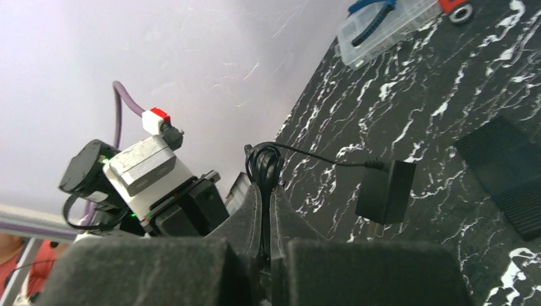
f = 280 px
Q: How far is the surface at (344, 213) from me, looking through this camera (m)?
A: 0.513 m
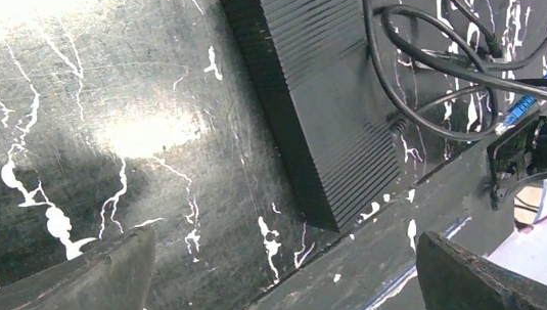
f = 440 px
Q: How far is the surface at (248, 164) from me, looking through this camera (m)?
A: 0.241 m
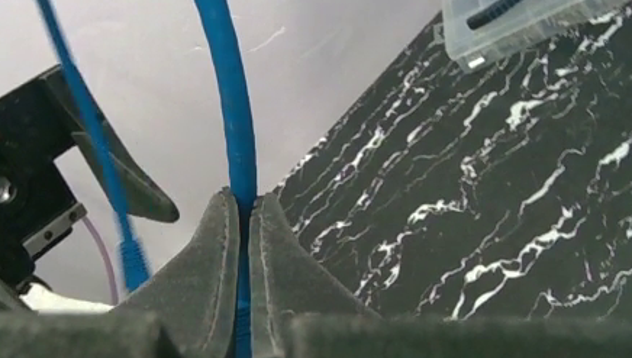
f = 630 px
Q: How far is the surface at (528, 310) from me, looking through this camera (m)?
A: 0.536 m
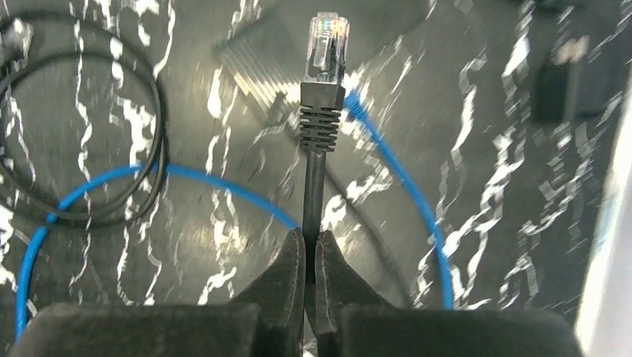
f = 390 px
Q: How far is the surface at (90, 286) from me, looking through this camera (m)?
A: 0.290 m
